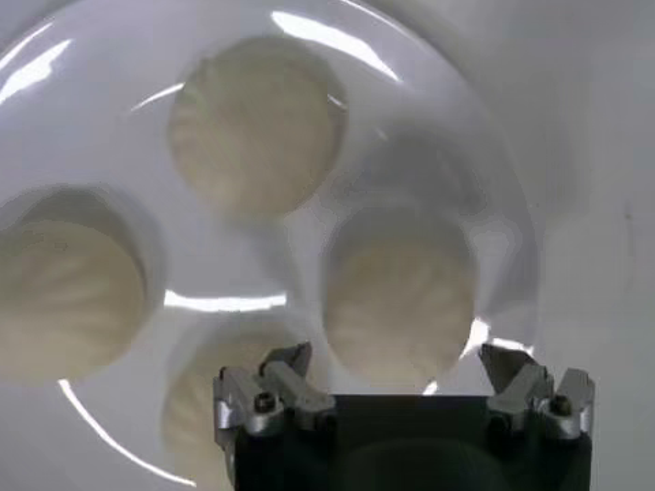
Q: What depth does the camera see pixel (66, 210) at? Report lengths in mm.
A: 245 mm
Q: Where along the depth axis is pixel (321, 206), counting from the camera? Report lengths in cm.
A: 24.5 cm
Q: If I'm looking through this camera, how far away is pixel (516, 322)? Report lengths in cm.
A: 23.9 cm
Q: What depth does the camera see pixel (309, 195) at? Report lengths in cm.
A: 24.4 cm
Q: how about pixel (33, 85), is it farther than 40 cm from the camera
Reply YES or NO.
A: NO
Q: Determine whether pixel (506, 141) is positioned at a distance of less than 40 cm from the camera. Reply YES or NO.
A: YES
